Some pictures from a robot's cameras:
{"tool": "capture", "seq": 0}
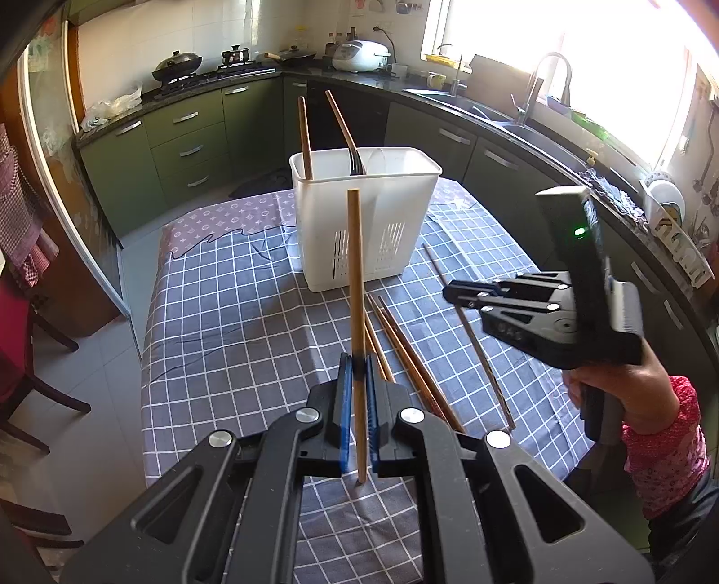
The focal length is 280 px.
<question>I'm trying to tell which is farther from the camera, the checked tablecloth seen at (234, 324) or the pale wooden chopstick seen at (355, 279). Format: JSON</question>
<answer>{"answer": "checked tablecloth"}</answer>
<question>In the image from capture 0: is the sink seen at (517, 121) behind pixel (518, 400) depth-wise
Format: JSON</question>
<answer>{"answer": true}</answer>
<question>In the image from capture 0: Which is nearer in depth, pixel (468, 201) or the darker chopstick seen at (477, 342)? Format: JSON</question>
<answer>{"answer": "darker chopstick seen at (477, 342)"}</answer>
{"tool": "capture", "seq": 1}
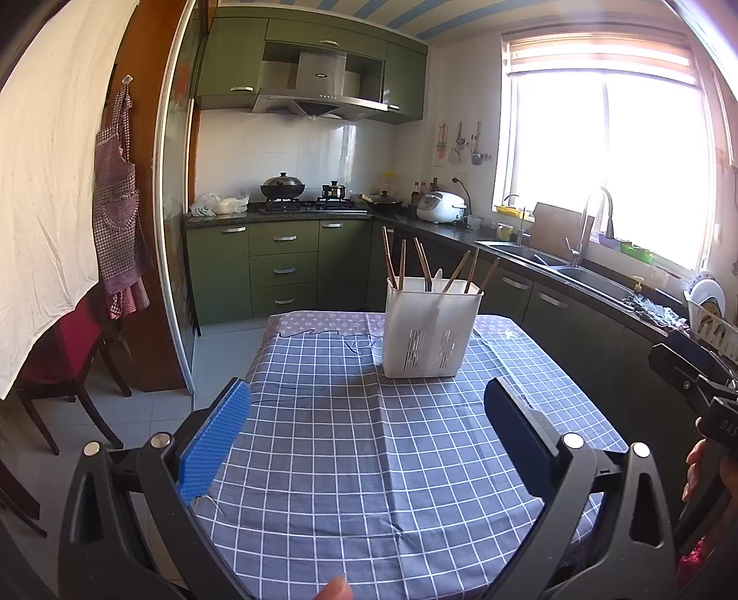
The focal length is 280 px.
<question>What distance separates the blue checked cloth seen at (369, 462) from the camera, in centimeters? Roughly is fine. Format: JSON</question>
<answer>{"answer_cm": 31}</answer>
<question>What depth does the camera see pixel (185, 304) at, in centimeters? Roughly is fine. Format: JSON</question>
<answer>{"answer_cm": 144}</answer>
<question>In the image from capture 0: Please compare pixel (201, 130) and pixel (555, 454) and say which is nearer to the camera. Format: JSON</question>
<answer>{"answer": "pixel (555, 454)"}</answer>
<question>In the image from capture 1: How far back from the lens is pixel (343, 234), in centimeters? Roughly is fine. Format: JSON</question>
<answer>{"answer_cm": 193}</answer>
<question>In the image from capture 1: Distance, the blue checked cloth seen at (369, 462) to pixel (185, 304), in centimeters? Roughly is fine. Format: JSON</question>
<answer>{"answer_cm": 157}</answer>
